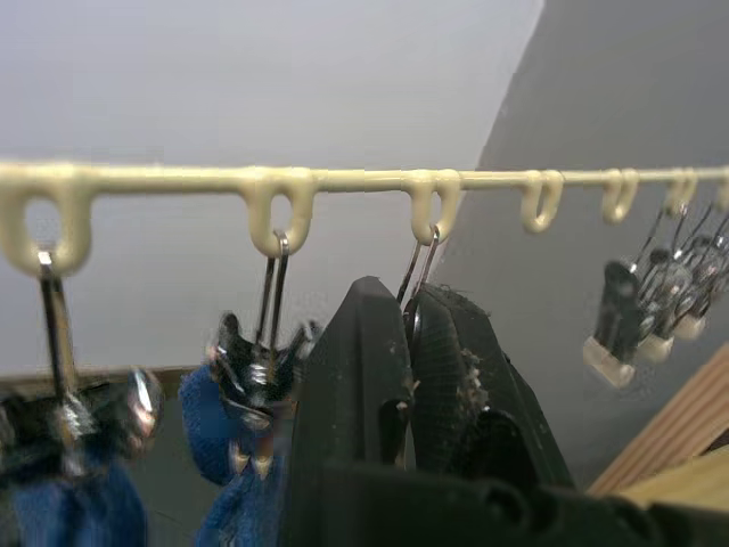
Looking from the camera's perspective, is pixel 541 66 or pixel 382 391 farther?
pixel 541 66

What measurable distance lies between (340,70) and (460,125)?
24.2cm

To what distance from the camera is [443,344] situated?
0.252 ft

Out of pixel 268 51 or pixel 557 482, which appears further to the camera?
pixel 268 51

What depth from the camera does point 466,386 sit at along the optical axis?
0.067 m

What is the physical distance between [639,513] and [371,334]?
42mm

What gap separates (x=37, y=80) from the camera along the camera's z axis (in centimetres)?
53.8

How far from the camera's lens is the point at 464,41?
2.240 ft

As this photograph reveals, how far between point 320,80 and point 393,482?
66.3 cm

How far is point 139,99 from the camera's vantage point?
1.915 feet

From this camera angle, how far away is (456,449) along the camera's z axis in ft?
0.214

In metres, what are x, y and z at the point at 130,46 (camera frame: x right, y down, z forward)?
(-0.290, -0.276, 0.545)

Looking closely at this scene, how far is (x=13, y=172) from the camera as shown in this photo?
8.5 cm

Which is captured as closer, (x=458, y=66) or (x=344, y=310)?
(x=344, y=310)

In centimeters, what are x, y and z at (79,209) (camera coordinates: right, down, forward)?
(-5.3, -1.2, 8.3)

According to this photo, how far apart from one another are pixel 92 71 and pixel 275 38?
22.8 cm

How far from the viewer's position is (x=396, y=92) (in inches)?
27.44

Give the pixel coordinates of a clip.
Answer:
(422, 256)
